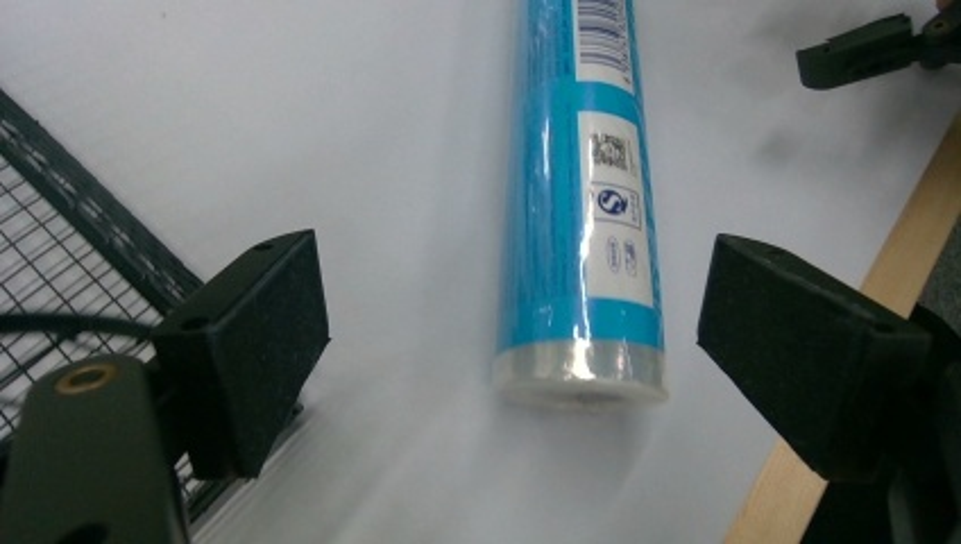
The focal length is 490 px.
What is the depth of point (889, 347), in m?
0.07
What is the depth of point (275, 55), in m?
0.26
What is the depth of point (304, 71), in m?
0.26
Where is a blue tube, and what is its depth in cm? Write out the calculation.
Position in the image: (581, 214)
Opposite edges: (514, 204), (652, 199)
Size in the image = sqrt((652 - 514)^2 + (204 - 199)^2) = 138 px
True size: about 5.1 cm
Depth = focal length * true size / size in the image = 490 * 5.1 / 138 = 18.1 cm
